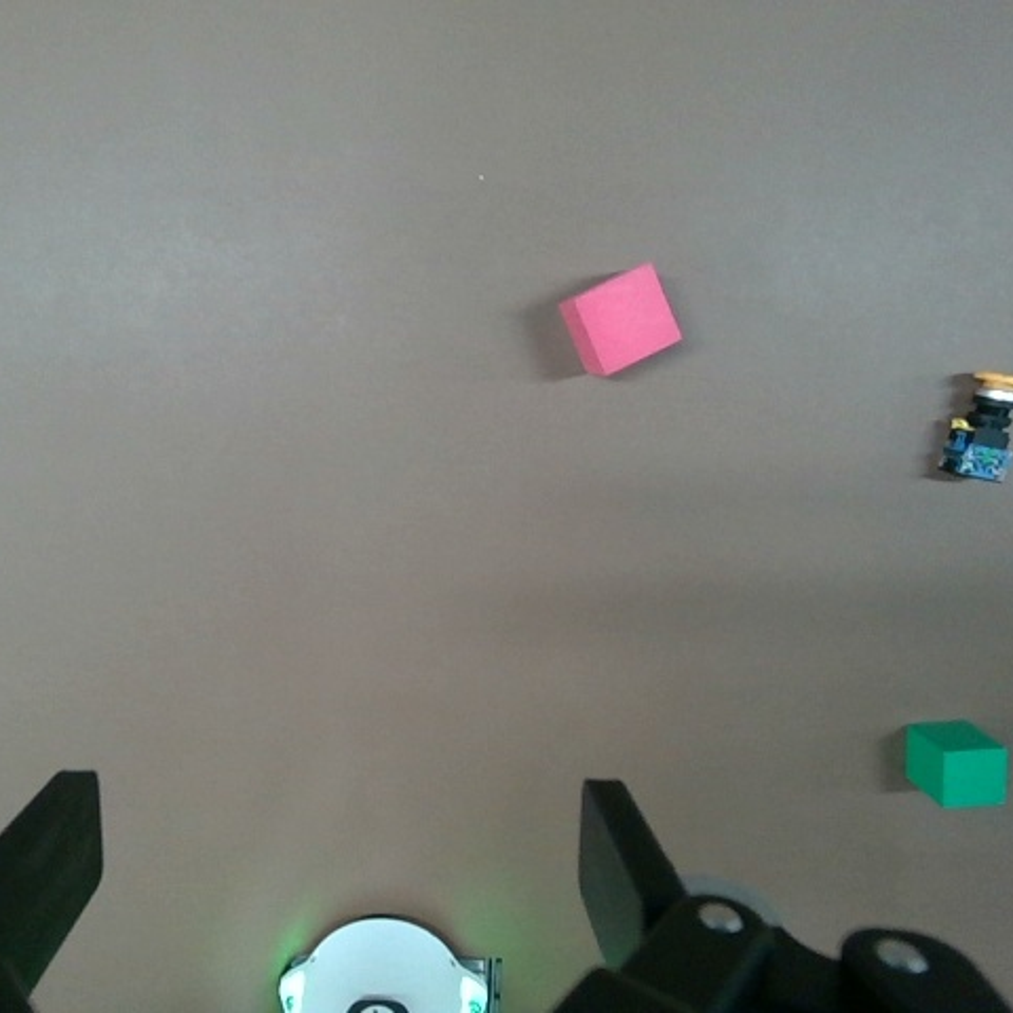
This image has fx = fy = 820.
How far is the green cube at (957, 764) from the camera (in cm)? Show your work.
Physical size ≈ 7.1 cm
Edge pixels: (957, 720), (957, 807)
Size in the image = 807 - 720 = 87 px
Depth = focal length · physical size / size in the image = 820 · 7.1 / 87 = 66.9 cm
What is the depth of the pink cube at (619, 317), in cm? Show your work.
Physical size ≈ 6.0 cm
Edge pixels: (603, 283), (639, 359)
Size in the image = √((639 - 603)² + (359 - 283)²) = 84 px
Depth = focal length · physical size / size in the image = 820 · 6.0 / 84 = 58.6 cm
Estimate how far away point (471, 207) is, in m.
0.619
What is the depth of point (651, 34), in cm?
59.3
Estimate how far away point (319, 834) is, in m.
0.723
